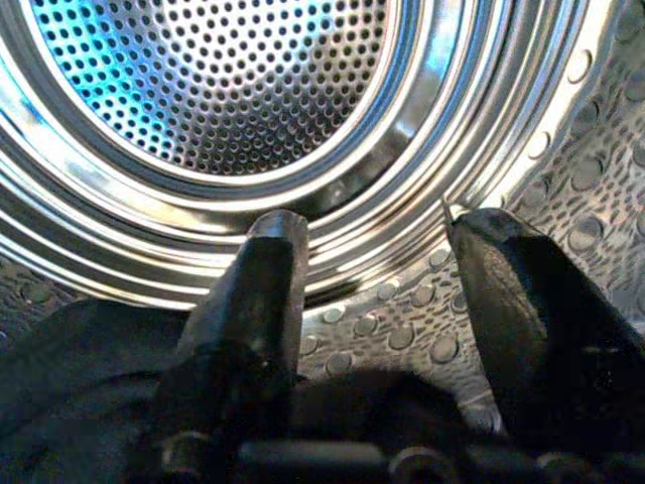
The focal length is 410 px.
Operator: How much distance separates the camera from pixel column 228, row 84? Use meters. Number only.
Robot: 0.387
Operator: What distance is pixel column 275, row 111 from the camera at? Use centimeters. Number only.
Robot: 40.0
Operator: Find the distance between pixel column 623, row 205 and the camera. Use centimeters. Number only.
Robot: 27.9
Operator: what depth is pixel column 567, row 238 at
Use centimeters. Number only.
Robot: 29.3
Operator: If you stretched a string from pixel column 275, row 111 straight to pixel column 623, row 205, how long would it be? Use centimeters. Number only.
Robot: 29.7
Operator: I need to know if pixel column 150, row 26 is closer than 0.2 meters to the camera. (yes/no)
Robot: No.
